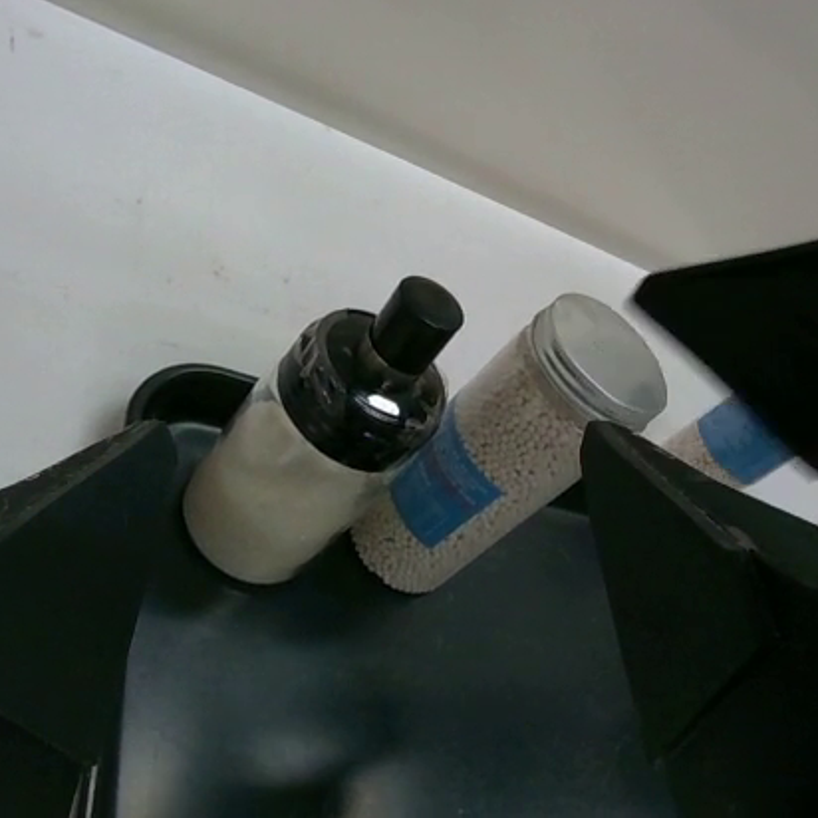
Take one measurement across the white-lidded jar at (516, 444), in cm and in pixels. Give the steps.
True size ≈ 15.5 cm
Opposite edges: (383, 578), (633, 328)
Size in the image = √((633 - 383)² + (578 - 328)²) = 354 px
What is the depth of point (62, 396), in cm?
32.3
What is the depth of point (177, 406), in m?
0.340
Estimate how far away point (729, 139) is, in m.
0.724
